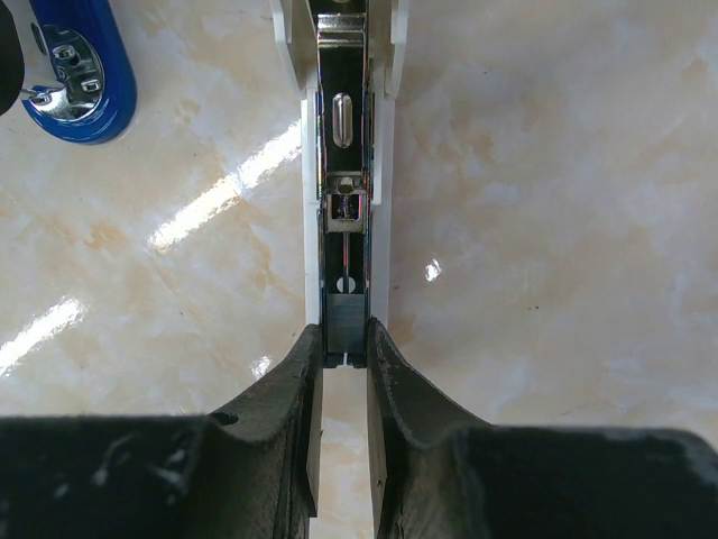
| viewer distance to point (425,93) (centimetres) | 14.5 |
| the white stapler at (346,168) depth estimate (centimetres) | 12.7 |
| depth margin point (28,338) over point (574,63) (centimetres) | 3.6 |
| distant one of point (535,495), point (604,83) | point (604,83) |
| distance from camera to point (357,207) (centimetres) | 13.1 |
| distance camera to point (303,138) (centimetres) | 14.0 |
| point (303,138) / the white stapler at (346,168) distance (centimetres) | 2.3 |
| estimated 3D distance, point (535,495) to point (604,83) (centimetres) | 15.1 |
